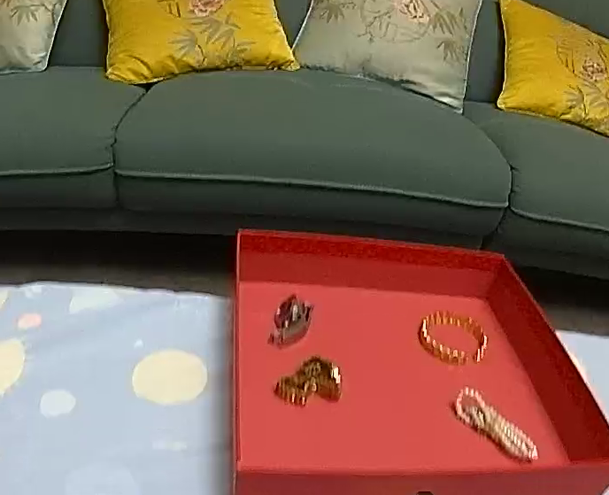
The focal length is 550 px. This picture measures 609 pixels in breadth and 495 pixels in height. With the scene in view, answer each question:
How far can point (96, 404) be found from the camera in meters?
0.33

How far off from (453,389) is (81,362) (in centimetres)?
27.1

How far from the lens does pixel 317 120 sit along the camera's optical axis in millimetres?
975

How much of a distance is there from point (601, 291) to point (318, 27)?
40.14 inches

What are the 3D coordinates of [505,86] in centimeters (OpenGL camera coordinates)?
(50.3, 42.6, -128.8)

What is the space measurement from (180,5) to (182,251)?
577 mm

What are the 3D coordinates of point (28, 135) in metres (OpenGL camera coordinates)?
(-0.470, 0.216, -0.865)

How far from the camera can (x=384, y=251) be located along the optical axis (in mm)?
466

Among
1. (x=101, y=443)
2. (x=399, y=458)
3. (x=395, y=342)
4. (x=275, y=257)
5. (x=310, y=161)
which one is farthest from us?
(x=310, y=161)

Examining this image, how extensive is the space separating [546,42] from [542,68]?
94 millimetres

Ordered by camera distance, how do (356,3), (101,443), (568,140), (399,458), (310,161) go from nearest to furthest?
(101,443) < (399,458) < (310,161) < (568,140) < (356,3)

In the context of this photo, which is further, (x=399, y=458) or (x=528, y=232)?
(x=528, y=232)

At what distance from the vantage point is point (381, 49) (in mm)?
1224

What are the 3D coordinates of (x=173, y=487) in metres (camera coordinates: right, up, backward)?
(-0.073, -0.133, -0.280)

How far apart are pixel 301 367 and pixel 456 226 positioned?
0.70 meters

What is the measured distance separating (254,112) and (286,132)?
81 mm

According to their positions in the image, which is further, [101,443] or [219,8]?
[219,8]

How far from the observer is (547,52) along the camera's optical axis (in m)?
1.27

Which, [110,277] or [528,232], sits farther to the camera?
[110,277]

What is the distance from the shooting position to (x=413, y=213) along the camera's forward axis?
3.170 ft

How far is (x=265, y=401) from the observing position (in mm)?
350

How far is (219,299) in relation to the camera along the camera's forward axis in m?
0.44

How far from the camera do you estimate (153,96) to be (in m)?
1.01
